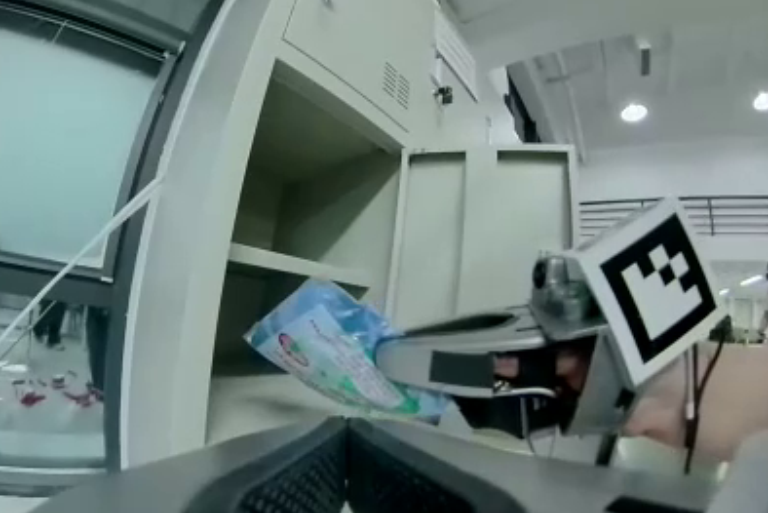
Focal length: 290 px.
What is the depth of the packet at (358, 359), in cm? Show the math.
Real span: about 13.6 cm
Edges: (277, 305), (440, 414)
Span in pixels = sqrt((440 - 277)^2 + (414 - 305)^2) = 196 px
Depth = focal length * real span / span in pixels = 290 * 13.6 / 196 = 20.1 cm
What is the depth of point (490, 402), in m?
0.187
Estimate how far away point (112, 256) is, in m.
0.713
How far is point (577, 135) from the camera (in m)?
4.670
